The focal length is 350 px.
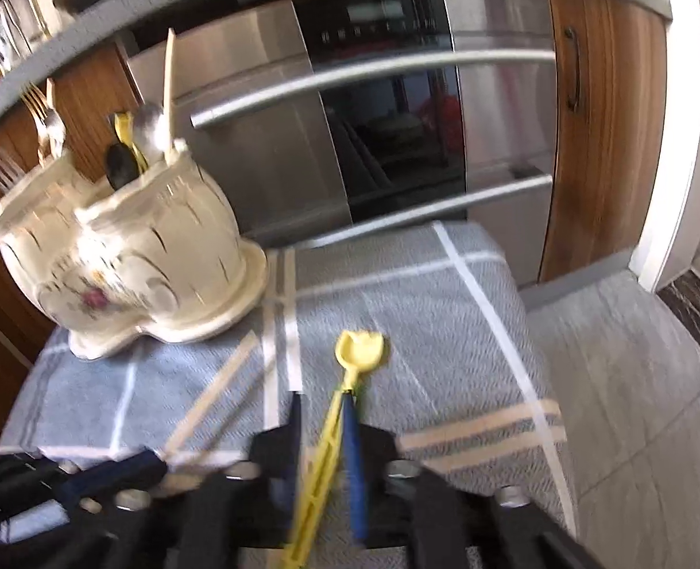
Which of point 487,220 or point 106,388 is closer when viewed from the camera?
point 106,388

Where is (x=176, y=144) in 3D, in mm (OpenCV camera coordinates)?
(-101, -86, 181)

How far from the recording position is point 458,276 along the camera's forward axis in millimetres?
221

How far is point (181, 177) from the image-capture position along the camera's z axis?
16.8 centimetres

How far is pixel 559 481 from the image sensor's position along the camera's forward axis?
11.8 centimetres

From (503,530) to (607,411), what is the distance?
2.557 ft

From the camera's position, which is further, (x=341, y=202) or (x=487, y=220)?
(x=487, y=220)

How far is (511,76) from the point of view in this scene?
1.360 feet

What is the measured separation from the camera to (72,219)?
0.534ft

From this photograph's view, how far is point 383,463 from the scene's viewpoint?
79 mm

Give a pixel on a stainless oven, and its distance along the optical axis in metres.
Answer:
(380,112), 0.418 metres

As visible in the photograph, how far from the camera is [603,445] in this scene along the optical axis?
0.532 m

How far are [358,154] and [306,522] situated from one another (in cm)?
42.4

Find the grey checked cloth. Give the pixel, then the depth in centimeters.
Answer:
[437,308], 20.5 centimeters

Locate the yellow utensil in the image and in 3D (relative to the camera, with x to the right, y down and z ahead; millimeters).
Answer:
[323, 457], at (-11, 78, 147)

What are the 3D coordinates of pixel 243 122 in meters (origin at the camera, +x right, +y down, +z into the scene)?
(-0.121, -0.196, 0.376)

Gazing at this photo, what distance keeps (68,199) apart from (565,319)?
956 millimetres

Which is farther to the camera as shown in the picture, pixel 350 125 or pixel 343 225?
pixel 343 225

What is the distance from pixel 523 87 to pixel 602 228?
0.446 m

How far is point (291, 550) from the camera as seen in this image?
0.115 metres
